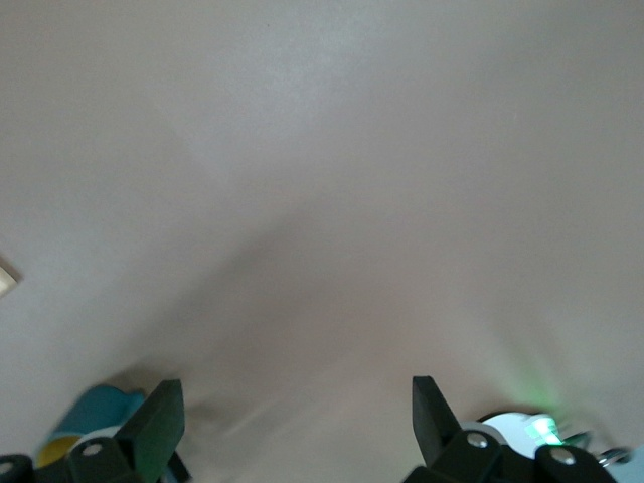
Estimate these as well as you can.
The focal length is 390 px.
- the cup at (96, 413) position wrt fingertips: 26.8 cm to the left, 18.4 cm down, 29.4 cm forward
